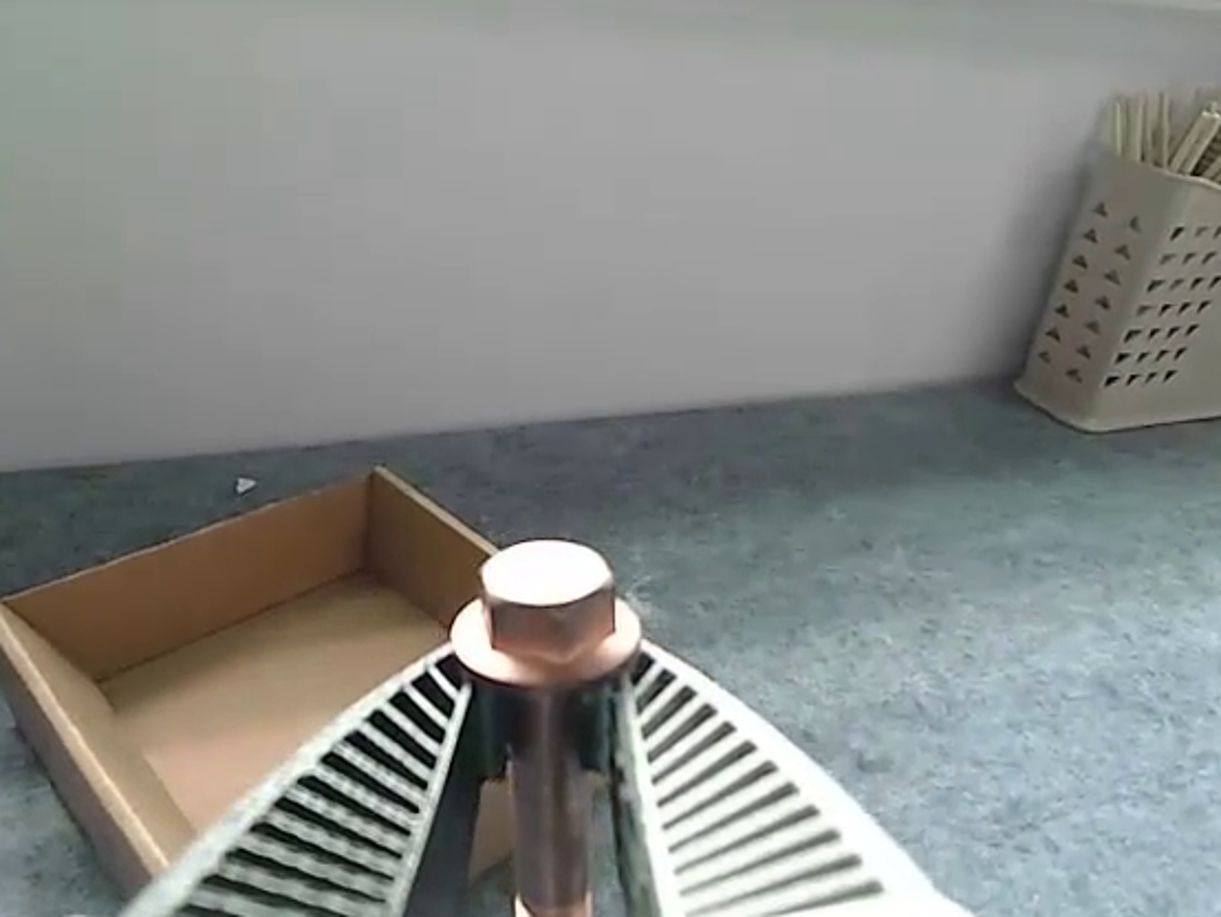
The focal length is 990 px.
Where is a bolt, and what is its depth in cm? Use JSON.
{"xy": [545, 607], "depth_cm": 11.1}
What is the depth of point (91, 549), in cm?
42.2
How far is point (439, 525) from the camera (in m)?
0.388
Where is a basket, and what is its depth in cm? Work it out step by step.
Position in the image: (1167, 254)
Edges: (1119, 429), (1206, 182)
Span in pixels = √((1206 - 1119)² + (429 - 182)²) = 262 px
True span ≈ 15.8 cm
Depth = focal length × true span / span in pixels = 990 × 15.8 / 262 = 59.7 cm
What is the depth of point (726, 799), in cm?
9.4
